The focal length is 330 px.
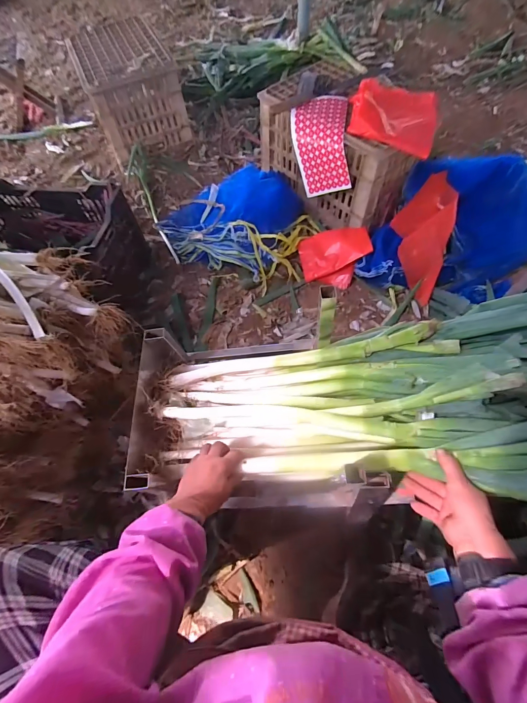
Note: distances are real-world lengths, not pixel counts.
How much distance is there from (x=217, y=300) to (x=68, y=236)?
0.523m

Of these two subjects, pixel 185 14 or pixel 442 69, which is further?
pixel 185 14

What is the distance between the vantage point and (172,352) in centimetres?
69.4

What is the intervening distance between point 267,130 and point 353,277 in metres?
0.575

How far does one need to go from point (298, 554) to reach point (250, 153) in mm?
1403

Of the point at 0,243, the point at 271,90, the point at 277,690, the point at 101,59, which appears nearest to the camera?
the point at 277,690

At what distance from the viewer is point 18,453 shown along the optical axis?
638mm

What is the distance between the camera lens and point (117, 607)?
0.306m

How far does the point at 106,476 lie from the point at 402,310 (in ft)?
3.009

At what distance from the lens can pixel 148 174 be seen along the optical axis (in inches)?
53.21

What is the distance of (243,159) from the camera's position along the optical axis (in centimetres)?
134.4

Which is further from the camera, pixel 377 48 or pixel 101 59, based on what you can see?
pixel 377 48

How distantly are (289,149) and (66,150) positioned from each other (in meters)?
1.029

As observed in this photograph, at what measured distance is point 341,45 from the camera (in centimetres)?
159.3

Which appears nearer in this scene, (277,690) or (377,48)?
(277,690)

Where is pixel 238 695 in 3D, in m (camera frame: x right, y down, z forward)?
(-0.017, 0.243, 0.236)

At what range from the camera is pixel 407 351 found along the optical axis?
0.599m

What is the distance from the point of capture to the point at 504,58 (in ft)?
5.333

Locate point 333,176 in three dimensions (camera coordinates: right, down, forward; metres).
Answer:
(0.208, -0.522, 0.994)

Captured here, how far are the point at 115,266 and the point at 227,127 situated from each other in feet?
3.036

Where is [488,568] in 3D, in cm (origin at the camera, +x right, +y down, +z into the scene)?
(24.7, 23.8, 36.7)

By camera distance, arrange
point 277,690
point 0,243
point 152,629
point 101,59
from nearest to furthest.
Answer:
point 277,690 < point 152,629 < point 0,243 < point 101,59

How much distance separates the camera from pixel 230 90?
4.937ft
